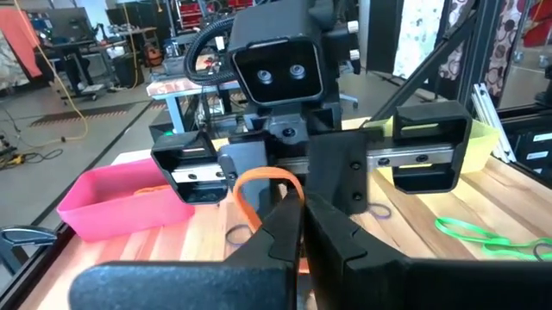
Straight-line distance, pixel (460, 251) to pixel (141, 139) in centimeters? Write numbers in words.
three hundred thirty-one centimetres
What is the true 3D distance from pixel (346, 247) to pixel (46, 127) in centimeters? Write numbers in words.
four hundred ninety-one centimetres
the camera and pixel (46, 127) less than 200 centimetres apart? True or false?
false
Quick sanity check: pixel (137, 102) more than 1000 centimetres out from the camera? True or false?
false
